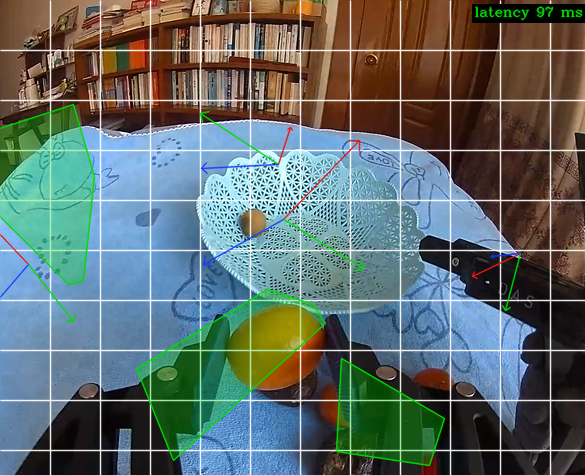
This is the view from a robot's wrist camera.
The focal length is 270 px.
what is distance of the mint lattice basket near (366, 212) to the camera 31.0 cm
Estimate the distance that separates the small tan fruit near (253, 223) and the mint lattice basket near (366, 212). 13.2 cm
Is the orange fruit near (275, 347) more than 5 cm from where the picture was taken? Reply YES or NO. YES
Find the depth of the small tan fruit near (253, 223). 27.1 cm
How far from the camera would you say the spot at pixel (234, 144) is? 43.4 cm
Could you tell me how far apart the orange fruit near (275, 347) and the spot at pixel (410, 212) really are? 22.9 cm
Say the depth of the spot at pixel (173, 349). 18.1 cm
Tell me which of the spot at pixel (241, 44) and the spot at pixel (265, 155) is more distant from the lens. the spot at pixel (241, 44)
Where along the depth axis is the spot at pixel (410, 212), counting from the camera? 27.2 cm
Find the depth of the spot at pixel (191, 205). 31.1 cm
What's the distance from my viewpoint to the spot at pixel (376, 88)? 123.1 cm
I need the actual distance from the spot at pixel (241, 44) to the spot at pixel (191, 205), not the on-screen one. 120.0 cm
